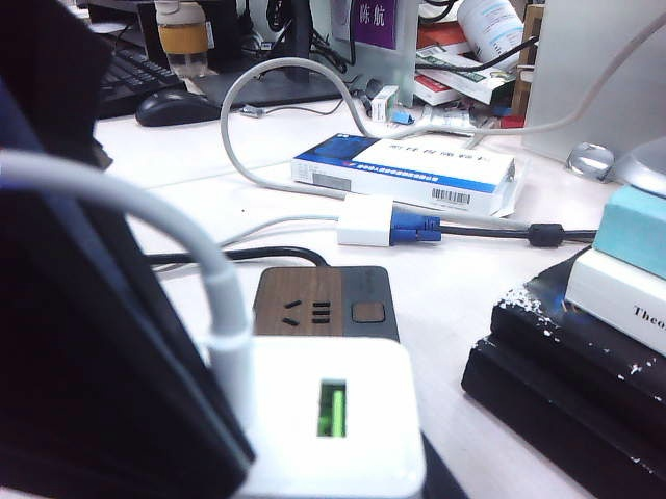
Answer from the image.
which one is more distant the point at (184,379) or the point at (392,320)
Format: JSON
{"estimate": "point at (392,320)"}
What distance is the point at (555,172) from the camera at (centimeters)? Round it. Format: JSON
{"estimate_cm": 47}
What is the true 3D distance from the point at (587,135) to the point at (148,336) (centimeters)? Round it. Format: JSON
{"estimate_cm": 50}
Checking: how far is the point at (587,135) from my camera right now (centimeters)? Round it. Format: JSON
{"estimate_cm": 47}
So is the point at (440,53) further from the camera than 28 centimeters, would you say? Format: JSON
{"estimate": true}
